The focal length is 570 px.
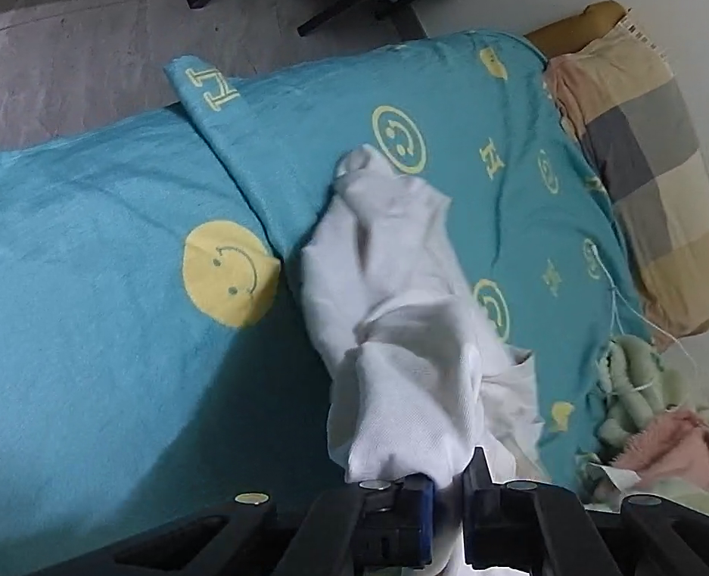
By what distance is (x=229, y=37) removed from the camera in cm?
96.6

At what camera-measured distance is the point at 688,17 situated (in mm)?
1046

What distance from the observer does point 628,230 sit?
1.044 m

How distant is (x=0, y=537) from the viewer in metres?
0.197

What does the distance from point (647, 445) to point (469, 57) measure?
0.627m

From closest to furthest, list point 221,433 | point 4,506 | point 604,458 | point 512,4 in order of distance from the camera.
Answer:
point 4,506
point 221,433
point 604,458
point 512,4

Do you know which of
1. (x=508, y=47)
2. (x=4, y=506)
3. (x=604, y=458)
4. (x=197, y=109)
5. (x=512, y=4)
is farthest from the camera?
(x=512, y=4)

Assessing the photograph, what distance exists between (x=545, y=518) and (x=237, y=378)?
0.844 ft

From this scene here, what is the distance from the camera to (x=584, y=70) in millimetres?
1009

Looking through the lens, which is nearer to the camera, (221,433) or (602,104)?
(221,433)

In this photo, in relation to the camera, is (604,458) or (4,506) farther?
(604,458)

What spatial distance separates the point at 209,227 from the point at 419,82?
0.376 metres

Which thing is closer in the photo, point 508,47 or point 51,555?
point 51,555

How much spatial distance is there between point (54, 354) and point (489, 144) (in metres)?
0.592

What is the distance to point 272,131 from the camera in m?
0.415

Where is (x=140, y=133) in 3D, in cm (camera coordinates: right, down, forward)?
(-14.4, -10.2, 34.6)

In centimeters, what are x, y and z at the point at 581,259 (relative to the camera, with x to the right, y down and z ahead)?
(36.8, -4.9, 87.1)

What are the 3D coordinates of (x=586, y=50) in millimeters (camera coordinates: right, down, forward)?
(468, -513, 1047)

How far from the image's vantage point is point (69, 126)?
695 millimetres

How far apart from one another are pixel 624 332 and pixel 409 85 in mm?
683

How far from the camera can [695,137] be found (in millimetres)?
1067

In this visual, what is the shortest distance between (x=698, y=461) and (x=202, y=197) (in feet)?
2.466

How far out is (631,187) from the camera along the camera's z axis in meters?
1.017
